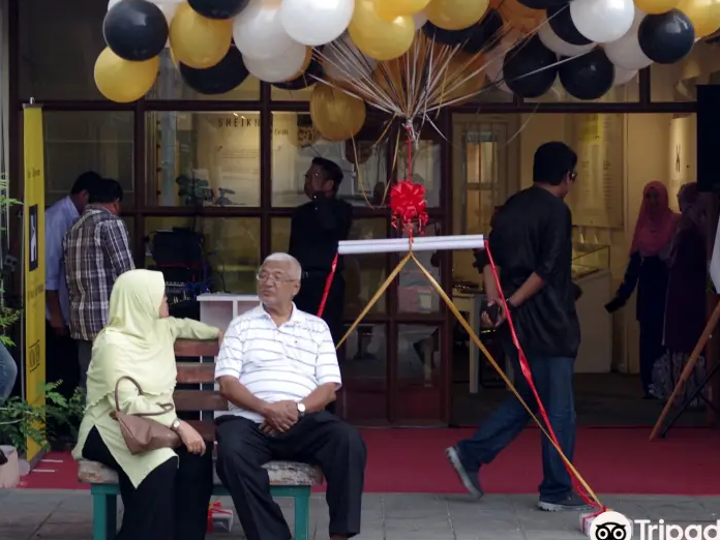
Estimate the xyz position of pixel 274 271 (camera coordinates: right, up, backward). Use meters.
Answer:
(-0.40, -0.01, -6.71)

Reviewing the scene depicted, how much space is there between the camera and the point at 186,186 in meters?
9.89

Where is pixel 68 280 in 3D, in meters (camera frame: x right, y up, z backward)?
(-1.78, -0.07, -8.79)

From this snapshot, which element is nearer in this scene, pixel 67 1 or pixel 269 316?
pixel 269 316

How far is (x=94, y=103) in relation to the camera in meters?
9.75

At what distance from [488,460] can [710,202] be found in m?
3.32

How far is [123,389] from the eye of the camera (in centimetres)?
631

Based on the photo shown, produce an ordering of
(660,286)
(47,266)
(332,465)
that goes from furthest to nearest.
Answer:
(660,286) > (47,266) > (332,465)

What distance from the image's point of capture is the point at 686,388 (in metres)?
10.6

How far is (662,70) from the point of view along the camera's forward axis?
391 inches

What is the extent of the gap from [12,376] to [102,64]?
1989mm

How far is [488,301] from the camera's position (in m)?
7.56

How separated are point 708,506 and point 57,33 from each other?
525 centimetres

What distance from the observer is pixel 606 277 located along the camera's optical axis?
12950mm

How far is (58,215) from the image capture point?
29.8 feet

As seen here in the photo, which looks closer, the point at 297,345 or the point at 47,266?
the point at 297,345

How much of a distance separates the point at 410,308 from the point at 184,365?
3.11 metres

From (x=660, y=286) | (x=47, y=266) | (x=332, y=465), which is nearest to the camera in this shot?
(x=332, y=465)

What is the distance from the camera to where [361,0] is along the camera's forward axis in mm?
6459

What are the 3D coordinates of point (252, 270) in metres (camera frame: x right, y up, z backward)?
(-0.74, 0.00, -9.92)

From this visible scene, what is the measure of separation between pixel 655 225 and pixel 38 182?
518cm

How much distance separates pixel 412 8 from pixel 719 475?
3779 millimetres

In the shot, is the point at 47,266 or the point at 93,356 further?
the point at 47,266
